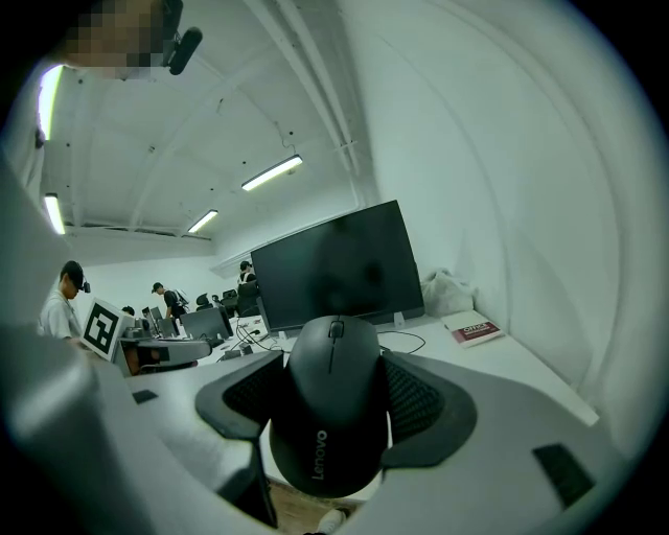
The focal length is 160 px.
1. Point to a monitor.
<336, 262>
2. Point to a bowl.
I can't answer that: there isn't a bowl in the photo.
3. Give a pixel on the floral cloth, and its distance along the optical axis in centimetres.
I can't see the floral cloth here.
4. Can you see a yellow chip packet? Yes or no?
no
5. Distance of the black mouse located at <332, 408> from the lens, in centimetres? A rough figure will do.
7 cm
